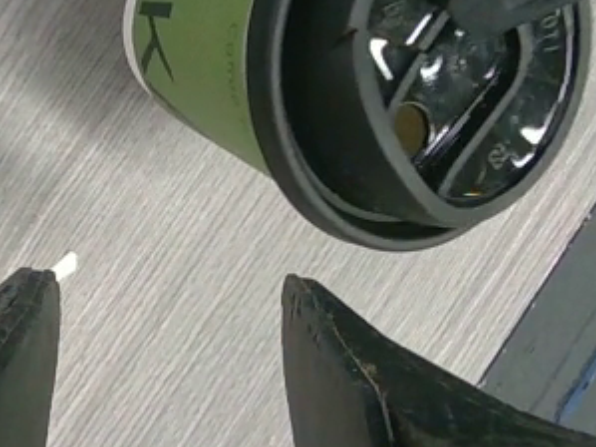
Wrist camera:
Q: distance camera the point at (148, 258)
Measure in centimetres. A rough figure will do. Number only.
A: 29
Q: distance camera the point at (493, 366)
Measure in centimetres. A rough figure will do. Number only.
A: 40
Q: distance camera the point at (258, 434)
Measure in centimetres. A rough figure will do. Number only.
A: 34
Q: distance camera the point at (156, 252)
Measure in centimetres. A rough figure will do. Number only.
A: 29
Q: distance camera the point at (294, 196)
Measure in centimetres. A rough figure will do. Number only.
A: 17
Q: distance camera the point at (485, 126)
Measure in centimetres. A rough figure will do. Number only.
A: 17
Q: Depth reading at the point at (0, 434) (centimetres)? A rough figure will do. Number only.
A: 10
